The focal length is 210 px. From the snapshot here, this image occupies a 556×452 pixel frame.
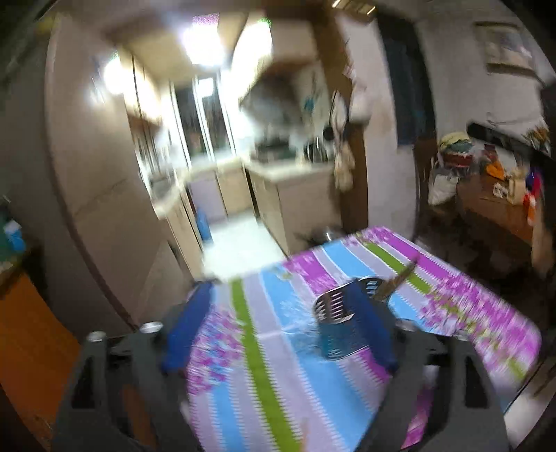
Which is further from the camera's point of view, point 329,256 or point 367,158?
point 367,158

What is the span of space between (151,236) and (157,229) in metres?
0.094

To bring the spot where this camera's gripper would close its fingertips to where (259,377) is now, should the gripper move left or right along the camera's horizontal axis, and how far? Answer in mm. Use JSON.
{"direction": "left", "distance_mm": 40}

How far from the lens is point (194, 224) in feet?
7.377

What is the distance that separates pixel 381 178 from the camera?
4.548 feet

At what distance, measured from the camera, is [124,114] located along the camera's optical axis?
2.134ft

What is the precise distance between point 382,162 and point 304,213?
0.706 metres

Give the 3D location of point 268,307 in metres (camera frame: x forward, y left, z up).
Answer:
(0.540, 0.028, -0.204)

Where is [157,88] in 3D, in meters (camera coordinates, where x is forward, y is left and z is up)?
(2.124, 1.694, 1.981)

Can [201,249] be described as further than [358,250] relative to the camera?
Yes

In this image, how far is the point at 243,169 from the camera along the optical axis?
2.679 m

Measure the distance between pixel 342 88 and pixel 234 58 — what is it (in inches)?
69.60

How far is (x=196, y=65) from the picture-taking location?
6.814 feet

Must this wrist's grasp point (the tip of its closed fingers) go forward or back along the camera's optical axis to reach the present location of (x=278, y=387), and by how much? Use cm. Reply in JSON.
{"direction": "forward", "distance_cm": 20.1}

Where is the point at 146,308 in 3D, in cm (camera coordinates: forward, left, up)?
(58.7, 45.1, -26.7)

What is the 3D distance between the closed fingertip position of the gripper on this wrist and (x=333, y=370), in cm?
33.9

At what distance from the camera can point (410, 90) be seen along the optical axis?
1.285 m

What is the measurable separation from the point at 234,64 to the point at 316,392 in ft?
10.114

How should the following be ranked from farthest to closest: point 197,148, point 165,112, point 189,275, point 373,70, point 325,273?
point 197,148 → point 165,112 → point 189,275 → point 373,70 → point 325,273

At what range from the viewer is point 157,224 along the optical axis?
35.83 inches

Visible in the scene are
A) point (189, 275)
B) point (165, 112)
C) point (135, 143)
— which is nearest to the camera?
point (189, 275)

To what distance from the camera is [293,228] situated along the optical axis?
5.422 feet

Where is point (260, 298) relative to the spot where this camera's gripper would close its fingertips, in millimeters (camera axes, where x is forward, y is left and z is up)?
(446, 52, -156)

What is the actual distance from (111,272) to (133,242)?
0.195m

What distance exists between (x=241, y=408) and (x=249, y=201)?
106.97 inches

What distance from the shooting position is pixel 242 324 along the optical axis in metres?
0.501

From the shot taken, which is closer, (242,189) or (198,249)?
(198,249)
